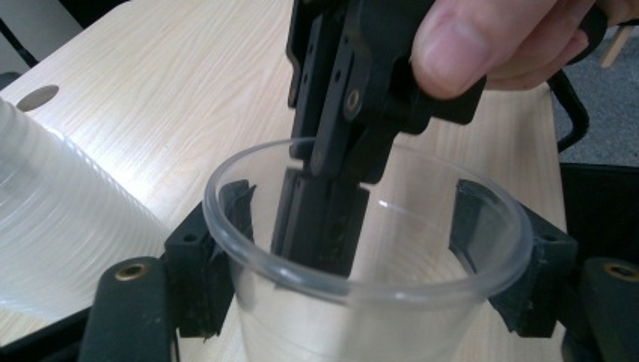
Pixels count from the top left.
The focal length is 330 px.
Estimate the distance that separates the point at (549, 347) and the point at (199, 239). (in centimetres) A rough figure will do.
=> 13 cm
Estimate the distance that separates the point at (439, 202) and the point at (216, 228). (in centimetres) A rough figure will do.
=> 8 cm
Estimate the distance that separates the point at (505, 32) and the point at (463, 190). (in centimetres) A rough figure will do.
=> 5 cm
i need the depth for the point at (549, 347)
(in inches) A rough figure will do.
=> 5 in
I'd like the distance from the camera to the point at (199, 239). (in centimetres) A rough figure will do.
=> 7 cm
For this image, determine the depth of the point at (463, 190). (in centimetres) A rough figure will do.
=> 10 cm
